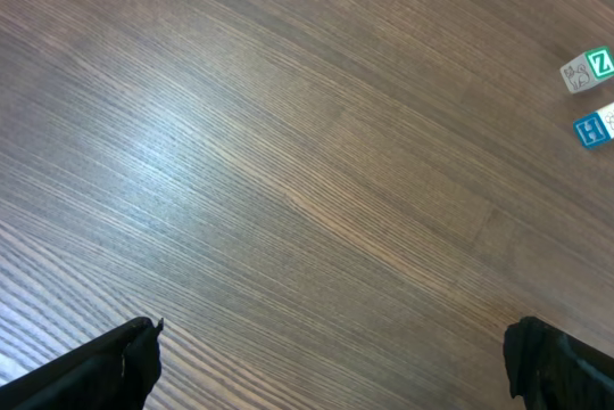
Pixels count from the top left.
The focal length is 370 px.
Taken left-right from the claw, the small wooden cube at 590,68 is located 24.6 cm to the right.
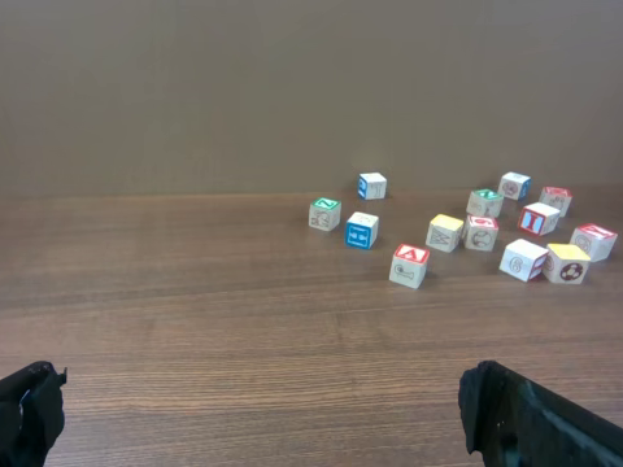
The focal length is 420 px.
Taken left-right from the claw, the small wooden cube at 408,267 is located 13.8 cm to the right.
